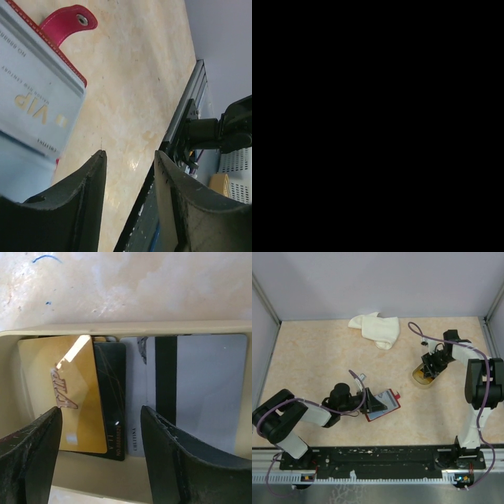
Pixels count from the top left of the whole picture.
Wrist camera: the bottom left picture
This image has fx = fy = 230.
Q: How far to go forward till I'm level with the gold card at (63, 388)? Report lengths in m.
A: ~0.01 metres
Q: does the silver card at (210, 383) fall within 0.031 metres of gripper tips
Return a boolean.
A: false
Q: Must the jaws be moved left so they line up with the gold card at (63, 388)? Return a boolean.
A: true
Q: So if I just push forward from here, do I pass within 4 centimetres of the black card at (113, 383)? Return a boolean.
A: true
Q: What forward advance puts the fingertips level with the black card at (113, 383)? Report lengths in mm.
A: ~9 millimetres
